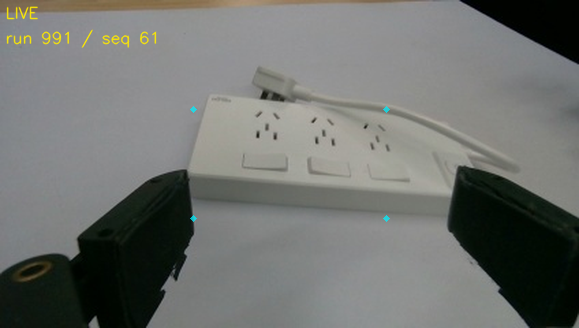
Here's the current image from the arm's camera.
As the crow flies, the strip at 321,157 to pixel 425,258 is 10cm.
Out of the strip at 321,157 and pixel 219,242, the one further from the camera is the strip at 321,157.
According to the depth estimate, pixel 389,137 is 24cm from the camera.
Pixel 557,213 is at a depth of 7cm.
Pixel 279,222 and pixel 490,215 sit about 14cm from each other.
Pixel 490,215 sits 8cm from the camera.
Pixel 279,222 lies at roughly 20cm from the camera.
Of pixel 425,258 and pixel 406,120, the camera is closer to pixel 425,258.
